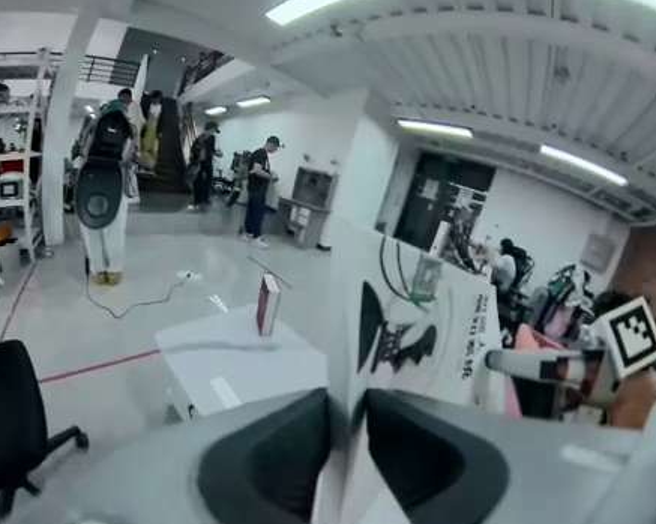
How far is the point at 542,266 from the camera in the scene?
324.3 centimetres

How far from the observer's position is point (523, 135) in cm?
233.9

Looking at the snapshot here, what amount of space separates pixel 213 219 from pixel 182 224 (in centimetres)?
47.8

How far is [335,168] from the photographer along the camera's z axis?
3.499 metres

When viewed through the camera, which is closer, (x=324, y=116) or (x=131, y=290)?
(x=131, y=290)

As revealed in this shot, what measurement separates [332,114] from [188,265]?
3.174 m

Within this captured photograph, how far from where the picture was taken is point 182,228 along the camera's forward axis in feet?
9.588

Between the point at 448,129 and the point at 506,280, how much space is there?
226.0 cm

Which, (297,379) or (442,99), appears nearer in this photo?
(297,379)

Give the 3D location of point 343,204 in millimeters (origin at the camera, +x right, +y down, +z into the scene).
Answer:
(247, -959, 3739)

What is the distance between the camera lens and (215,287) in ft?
6.294

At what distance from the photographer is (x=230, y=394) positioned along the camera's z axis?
603 mm

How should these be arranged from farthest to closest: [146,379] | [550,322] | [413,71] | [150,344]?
[413,71] → [550,322] → [150,344] → [146,379]

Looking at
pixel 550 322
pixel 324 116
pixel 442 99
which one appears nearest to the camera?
pixel 550 322

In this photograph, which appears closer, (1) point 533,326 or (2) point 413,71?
(1) point 533,326

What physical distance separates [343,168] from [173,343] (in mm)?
3323

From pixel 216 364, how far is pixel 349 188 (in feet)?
11.269

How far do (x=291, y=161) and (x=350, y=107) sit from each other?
4.634ft

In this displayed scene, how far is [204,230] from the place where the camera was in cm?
318.3

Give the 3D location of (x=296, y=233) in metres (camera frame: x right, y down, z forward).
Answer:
(-0.524, -0.478, 3.753)

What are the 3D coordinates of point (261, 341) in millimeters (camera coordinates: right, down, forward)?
(-268, 317, 862)

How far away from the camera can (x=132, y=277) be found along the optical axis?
1674mm

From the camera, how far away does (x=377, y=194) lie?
4.320 meters
